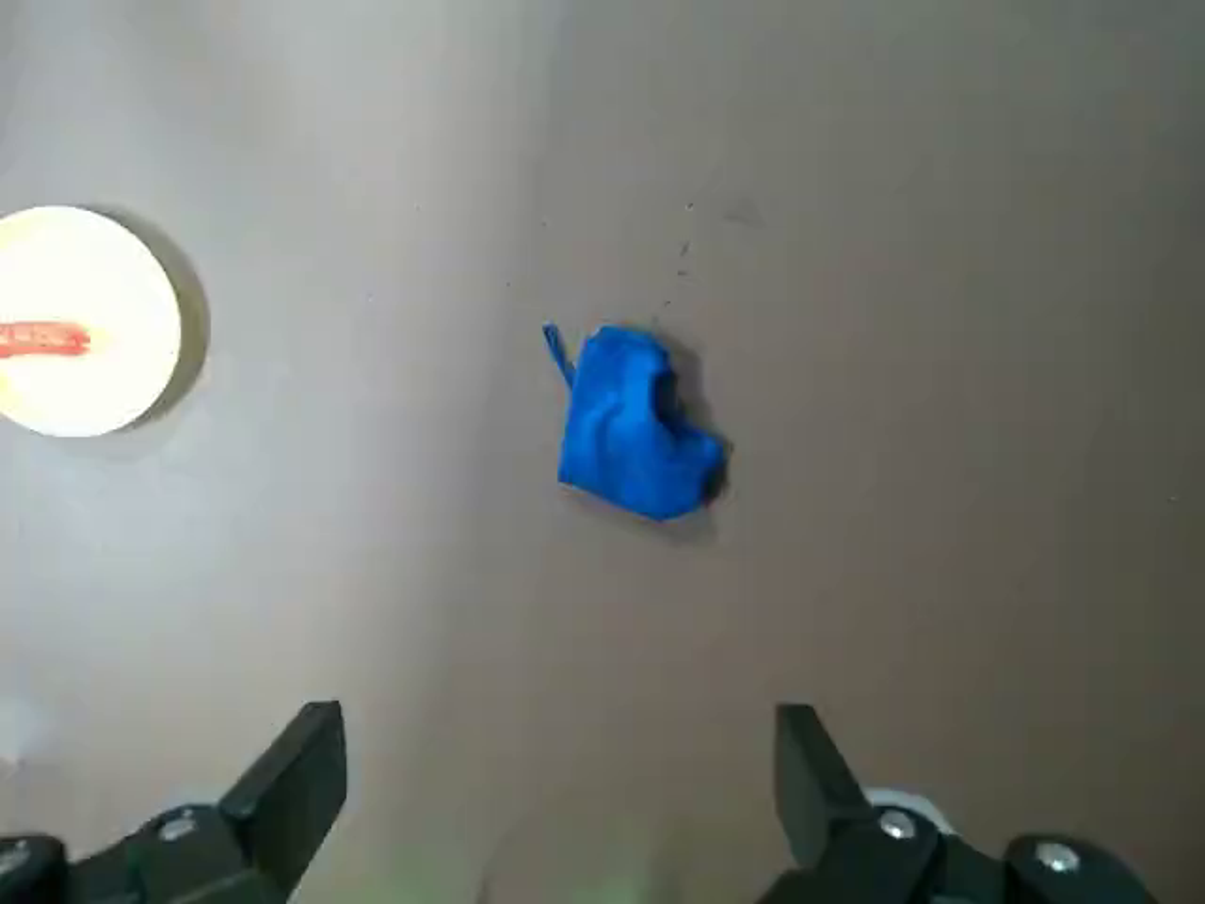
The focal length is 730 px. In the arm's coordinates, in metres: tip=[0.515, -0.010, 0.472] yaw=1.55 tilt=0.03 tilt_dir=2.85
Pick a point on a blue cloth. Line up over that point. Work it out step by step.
Blue cloth: at (633, 452)
Going straight down, the gripper lands at: (592, 473)
Error right in the image: about 0.033 m
Error up in the image: about 0.018 m
Image right, in the arm's axes = (cos(yaw), sin(yaw)) = (cos(1.55), sin(1.55)) = (0.021, 1.000)
Image up, in the arm's axes = (-sin(yaw), cos(yaw)) = (-1.000, 0.021)
Move = error right * image right + error up * image up = 0.033 * (0.021, 1.000) + 0.018 * (-1.000, 0.021) = (-0.017, 0.033) m
New position = tip + move = (0.515, -0.010) + (-0.017, 0.033) = (0.498, 0.023) m
Distance to move = sqrt((-0.017)^2 + 0.033^2) = 0.037 m
Lined up to begin with (within 0.02 m)? 0.037 >= 0.02, so no
